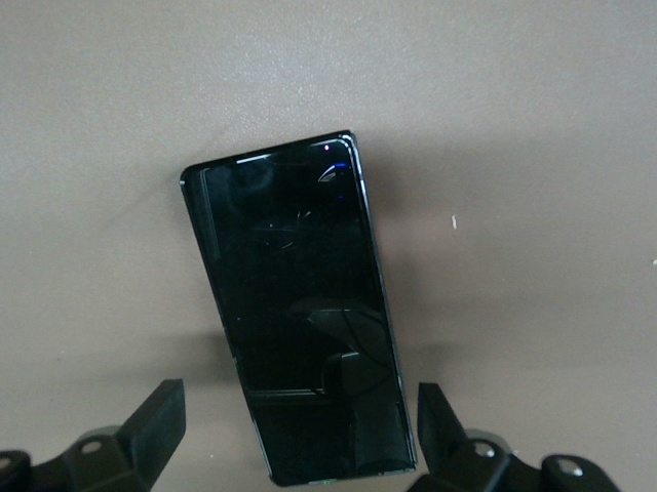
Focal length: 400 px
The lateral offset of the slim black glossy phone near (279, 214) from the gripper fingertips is 9 mm left.
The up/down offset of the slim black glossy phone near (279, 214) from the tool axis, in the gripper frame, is 73 mm up.
